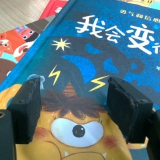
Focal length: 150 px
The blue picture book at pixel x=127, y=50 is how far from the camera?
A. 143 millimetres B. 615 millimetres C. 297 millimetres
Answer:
A. 143 millimetres
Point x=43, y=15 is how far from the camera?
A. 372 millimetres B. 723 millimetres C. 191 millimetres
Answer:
C. 191 millimetres
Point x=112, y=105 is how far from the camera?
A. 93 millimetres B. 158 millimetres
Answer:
A. 93 millimetres
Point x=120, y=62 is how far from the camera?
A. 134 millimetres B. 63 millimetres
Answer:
A. 134 millimetres
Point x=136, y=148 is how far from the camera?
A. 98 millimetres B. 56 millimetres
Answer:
A. 98 millimetres
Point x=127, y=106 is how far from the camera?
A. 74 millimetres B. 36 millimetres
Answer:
A. 74 millimetres
